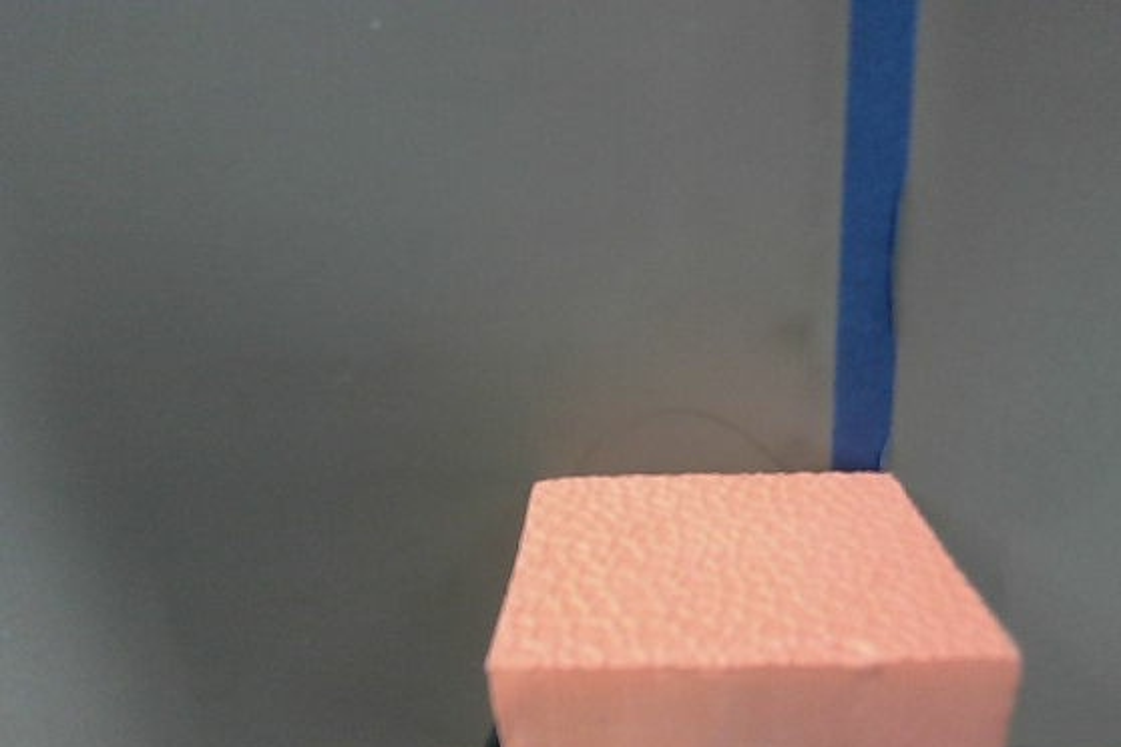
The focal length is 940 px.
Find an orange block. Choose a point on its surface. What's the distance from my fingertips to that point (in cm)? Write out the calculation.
Where the fingertips would meet: at (727, 706), depth ≈ 15.9 cm
Orange block: at (752, 677), depth ≈ 10.5 cm
Forward = object depth - fingertip depth = 10.5 - 15.9 = -5.4 cm
Right of the fingertips ≈ -0.1 cm
Down from the fingertips ≈ -1.6 cm
Distance = √(forward² + right² + down²) = √((-5.4)² + (-0.1)² + (-1.6)²) = 5.6 cm
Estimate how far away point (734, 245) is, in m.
0.150
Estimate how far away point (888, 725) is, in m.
0.107
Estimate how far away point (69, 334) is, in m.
0.154
